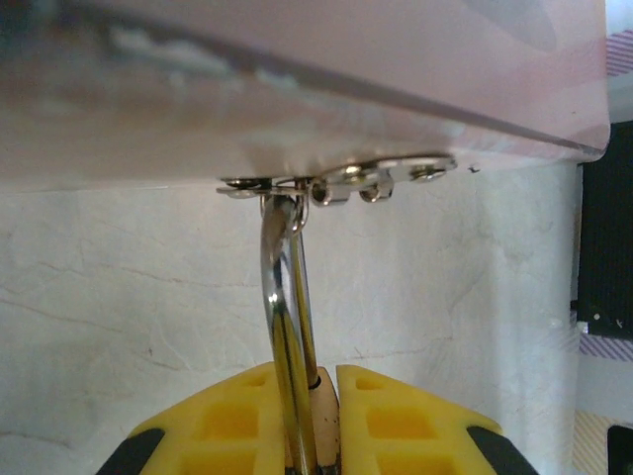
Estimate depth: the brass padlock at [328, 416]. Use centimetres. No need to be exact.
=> 8 cm
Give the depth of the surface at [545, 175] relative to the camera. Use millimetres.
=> 424 mm
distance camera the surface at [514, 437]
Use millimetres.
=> 347 mm
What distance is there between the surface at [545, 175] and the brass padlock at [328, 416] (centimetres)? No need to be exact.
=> 44 cm
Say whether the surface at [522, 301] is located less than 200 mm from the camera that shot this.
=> no
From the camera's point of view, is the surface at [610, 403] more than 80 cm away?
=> no
